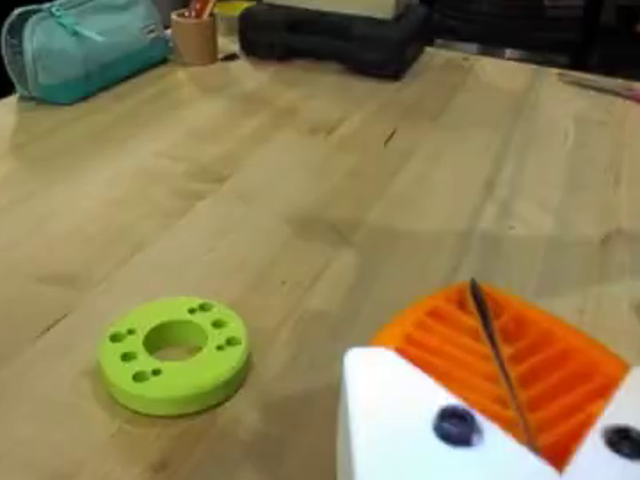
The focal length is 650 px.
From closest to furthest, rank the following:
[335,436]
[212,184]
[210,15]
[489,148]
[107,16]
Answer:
[335,436], [212,184], [489,148], [107,16], [210,15]

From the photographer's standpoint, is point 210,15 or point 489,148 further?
point 210,15

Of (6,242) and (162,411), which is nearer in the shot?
(162,411)

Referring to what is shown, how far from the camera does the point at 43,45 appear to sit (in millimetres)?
700

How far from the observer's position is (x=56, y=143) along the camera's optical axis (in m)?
0.655

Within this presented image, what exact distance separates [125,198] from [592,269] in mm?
396

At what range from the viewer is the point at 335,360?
410 mm

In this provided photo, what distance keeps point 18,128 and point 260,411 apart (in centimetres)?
46.4

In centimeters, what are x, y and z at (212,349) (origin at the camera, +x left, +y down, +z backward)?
(6.4, 6.5, -38.4)

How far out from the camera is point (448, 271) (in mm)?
500

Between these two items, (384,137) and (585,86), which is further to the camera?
(585,86)

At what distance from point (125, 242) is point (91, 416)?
18.0cm

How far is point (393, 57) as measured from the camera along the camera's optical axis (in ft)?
2.764

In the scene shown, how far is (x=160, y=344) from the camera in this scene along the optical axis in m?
0.404

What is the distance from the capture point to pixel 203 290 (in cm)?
46.3

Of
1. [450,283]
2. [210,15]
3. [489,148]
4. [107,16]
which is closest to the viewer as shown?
[450,283]

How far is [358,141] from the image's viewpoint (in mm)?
693

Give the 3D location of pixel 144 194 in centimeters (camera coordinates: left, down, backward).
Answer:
(15.5, -4.0, -57.6)

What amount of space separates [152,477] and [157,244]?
221 mm

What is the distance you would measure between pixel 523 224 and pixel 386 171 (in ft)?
0.474

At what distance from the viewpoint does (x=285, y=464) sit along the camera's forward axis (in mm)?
341

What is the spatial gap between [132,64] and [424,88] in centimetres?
36.7

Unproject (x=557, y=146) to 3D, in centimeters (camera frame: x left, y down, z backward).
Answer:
(-25.8, -10.1, -71.0)
